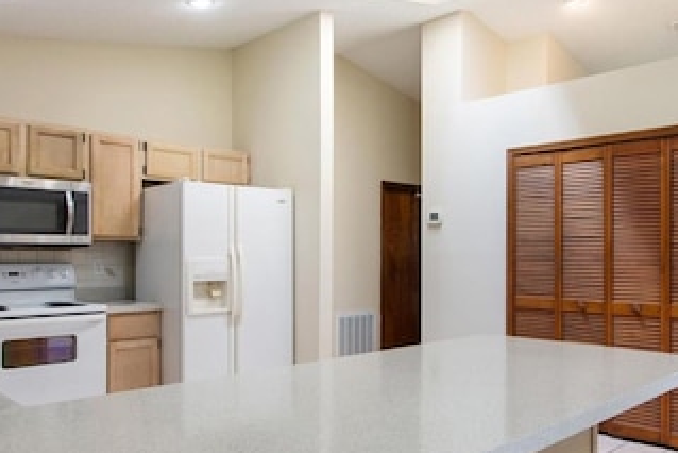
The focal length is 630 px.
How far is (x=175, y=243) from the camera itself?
4.04 m

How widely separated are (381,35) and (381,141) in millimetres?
1115

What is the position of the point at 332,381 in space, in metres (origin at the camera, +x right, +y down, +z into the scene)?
(-0.01, 0.39, 1.55)

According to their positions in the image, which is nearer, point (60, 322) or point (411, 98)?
point (60, 322)

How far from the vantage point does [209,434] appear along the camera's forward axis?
1122mm

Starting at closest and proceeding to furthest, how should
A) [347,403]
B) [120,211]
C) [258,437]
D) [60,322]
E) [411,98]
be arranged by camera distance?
[258,437]
[347,403]
[60,322]
[120,211]
[411,98]

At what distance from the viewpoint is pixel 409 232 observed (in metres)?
6.21

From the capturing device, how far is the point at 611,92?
393 centimetres

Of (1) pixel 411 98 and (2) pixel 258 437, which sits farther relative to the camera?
(1) pixel 411 98

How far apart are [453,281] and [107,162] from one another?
259cm

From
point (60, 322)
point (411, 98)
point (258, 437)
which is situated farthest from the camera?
point (411, 98)

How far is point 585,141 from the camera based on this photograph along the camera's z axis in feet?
13.2

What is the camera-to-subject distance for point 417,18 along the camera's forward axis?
4.80 m

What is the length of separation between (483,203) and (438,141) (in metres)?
0.64

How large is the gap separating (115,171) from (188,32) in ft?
3.70

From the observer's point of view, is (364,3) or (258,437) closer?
(258,437)

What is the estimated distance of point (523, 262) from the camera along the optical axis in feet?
14.2

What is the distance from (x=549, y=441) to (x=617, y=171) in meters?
3.15

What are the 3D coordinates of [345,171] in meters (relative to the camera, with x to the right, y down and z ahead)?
(0.07, -0.49, 5.66)

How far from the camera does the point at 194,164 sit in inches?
184

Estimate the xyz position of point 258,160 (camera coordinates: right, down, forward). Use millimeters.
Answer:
(-610, -501, 4947)

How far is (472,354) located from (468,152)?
302cm

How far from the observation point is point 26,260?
4171mm
